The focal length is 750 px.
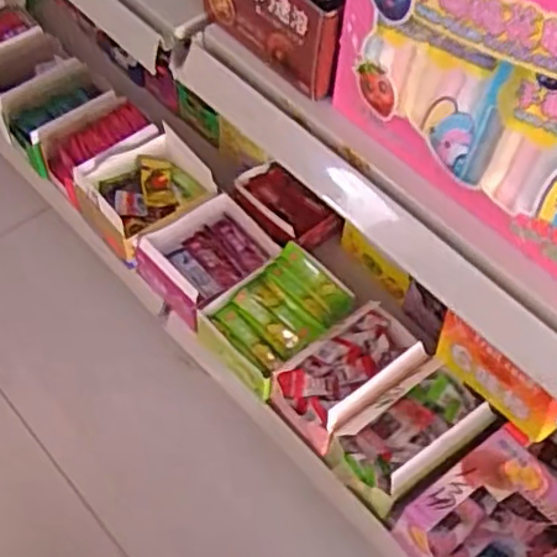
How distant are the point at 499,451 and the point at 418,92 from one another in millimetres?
332

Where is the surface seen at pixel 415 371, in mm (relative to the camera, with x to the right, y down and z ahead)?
(125, 85, 687)

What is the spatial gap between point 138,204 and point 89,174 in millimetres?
60

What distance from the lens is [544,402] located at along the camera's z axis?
61.7 centimetres

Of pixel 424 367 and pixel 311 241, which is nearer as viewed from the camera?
pixel 424 367

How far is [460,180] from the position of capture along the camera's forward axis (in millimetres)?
458

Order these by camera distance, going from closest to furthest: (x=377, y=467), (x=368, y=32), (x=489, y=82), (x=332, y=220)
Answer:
(x=489, y=82)
(x=368, y=32)
(x=377, y=467)
(x=332, y=220)

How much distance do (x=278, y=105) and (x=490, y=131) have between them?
16.0 cm

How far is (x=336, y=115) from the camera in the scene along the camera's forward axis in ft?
1.682

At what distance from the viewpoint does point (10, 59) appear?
0.900 meters

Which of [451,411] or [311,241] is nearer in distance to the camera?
[451,411]

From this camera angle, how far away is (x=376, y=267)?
0.786 metres

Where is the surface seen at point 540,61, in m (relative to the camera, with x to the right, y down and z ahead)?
(0.121, -0.100, 0.364)

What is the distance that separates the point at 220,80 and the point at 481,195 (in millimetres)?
210

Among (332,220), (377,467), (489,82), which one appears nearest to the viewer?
(489,82)

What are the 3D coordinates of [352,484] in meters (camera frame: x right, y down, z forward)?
(0.065, 0.182, 0.652)

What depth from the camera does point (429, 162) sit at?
0.470 meters

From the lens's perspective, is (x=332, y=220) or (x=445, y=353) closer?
(x=445, y=353)

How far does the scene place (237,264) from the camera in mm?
798

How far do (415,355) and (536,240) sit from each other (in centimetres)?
27.0

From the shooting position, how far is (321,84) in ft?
1.665

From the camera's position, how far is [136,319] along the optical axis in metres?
1.171

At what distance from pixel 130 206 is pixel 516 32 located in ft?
1.756
